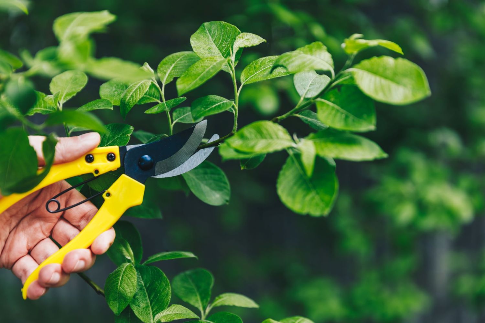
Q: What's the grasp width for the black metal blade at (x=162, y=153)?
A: 0.024 m
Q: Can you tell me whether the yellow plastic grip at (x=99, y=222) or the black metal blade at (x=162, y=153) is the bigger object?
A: The yellow plastic grip
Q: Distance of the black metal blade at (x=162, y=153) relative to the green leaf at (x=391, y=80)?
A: 0.184 m
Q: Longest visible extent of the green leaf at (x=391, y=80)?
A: 0.051 m
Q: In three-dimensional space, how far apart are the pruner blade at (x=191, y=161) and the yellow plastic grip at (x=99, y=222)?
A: 0.083 m
